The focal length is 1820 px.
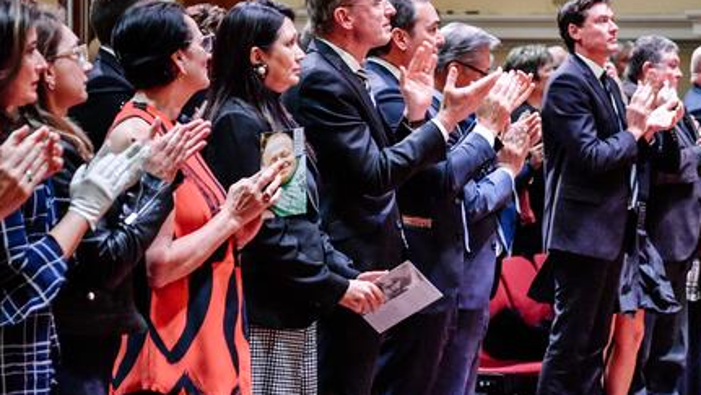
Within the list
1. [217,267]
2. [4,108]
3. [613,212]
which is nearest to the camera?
[4,108]

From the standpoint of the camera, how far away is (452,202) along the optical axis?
5.19 metres

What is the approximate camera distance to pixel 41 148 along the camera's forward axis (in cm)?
303

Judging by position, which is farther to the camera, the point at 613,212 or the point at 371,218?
the point at 613,212

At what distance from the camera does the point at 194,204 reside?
13.1 feet

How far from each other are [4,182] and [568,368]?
369cm

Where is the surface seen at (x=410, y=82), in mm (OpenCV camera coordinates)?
(163, -313, 4928)

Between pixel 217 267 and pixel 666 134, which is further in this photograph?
pixel 666 134

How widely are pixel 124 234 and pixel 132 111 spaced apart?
0.44 meters

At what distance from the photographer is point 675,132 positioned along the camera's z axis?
6.96 m

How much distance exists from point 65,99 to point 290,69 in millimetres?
740

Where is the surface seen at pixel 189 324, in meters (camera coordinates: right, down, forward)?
(-0.35, 0.27, 3.91)

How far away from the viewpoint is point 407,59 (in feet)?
17.6

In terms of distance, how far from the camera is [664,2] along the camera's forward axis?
1281 cm

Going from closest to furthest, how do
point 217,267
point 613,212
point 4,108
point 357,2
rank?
point 4,108
point 217,267
point 357,2
point 613,212

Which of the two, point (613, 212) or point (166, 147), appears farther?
point (613, 212)

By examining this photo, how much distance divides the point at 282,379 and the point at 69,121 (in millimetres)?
941

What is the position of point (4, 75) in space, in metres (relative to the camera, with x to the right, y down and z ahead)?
(-0.63, -0.22, 3.31)

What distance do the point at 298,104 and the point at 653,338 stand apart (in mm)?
2985

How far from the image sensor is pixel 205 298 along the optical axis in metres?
3.95

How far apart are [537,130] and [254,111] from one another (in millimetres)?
1558

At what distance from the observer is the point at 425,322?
16.3ft

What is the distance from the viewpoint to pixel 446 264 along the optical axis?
203 inches
